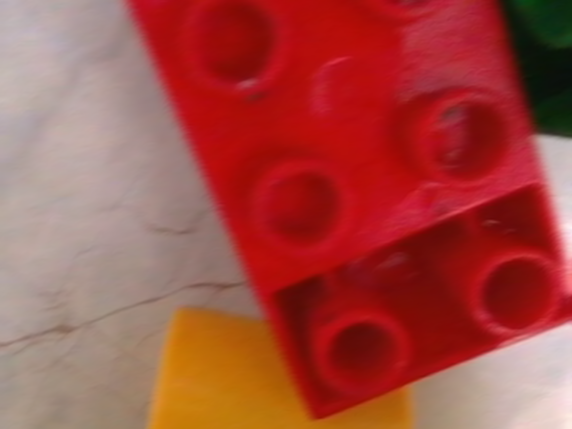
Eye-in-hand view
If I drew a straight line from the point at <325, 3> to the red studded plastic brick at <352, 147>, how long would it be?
1.3 cm.
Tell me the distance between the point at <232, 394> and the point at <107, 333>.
2.2 cm.
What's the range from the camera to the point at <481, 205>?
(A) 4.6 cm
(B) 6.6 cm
B
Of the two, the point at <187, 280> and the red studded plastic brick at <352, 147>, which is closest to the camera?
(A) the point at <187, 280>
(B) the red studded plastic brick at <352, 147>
B
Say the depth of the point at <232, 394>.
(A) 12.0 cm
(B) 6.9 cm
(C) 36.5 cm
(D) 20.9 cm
B
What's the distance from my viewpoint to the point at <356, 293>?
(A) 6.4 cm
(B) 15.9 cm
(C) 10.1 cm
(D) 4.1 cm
A
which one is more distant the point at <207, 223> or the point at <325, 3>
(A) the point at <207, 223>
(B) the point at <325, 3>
A
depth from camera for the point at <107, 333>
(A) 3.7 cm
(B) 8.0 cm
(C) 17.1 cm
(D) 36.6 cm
B
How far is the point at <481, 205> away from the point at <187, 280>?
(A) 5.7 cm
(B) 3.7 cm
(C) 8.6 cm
B
